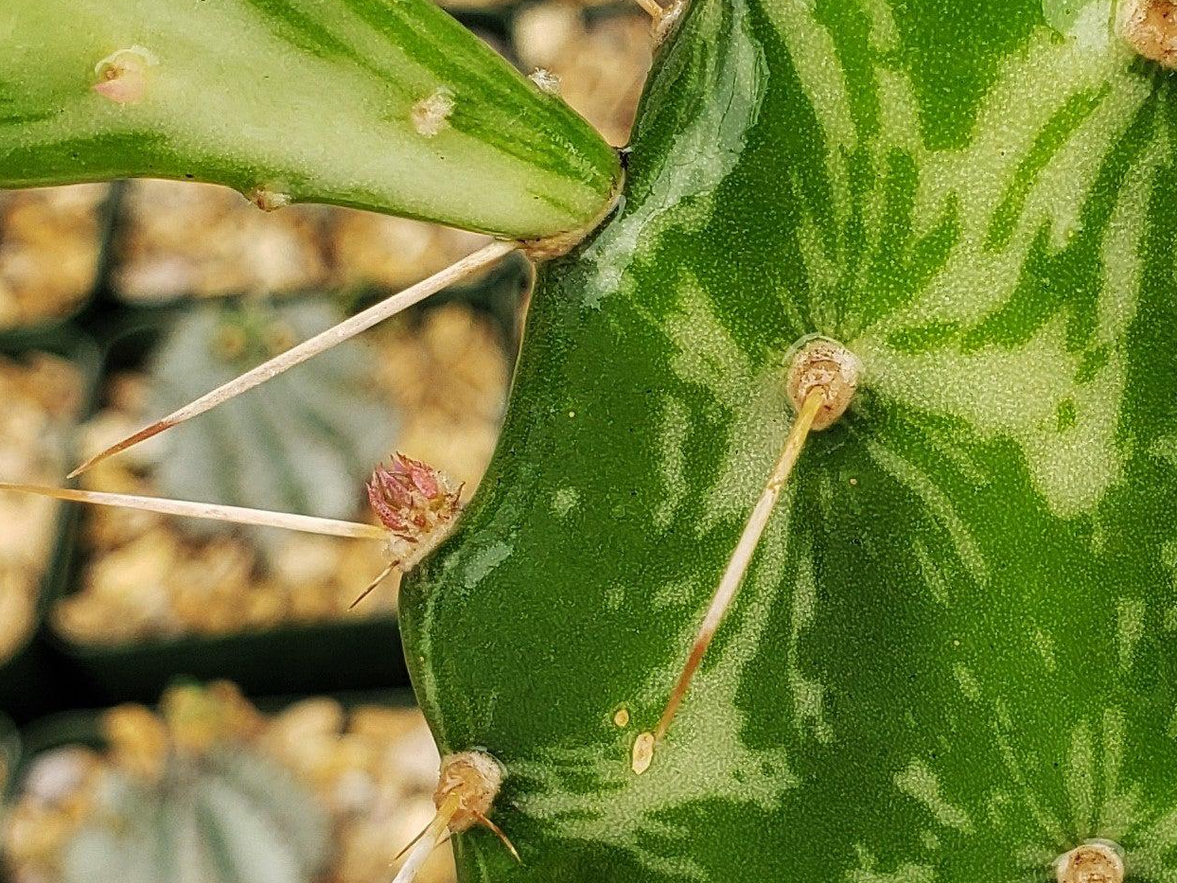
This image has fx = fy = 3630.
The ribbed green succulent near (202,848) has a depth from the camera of 32 cm.
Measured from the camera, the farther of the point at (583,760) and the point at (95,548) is the point at (95,548).
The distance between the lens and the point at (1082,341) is 19 cm.
